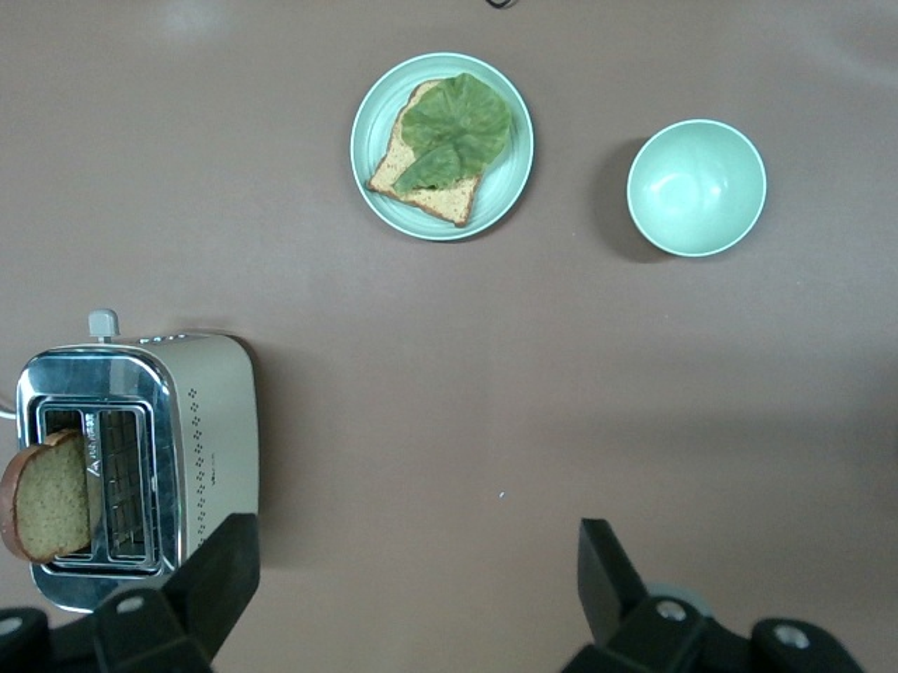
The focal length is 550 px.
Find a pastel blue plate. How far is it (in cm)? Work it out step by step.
Position in the image: (503, 182)
Edge pixels: (442, 53), (442, 240)
Size in the image = 240 − 53 = 187 px
Actual size ≈ 20.1 cm
Depth = focal length × actual size / size in the image = 550 × 20.1 / 187 = 59.1 cm
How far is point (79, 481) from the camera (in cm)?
48.9
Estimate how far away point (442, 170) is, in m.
0.574
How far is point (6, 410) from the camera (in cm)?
67.6
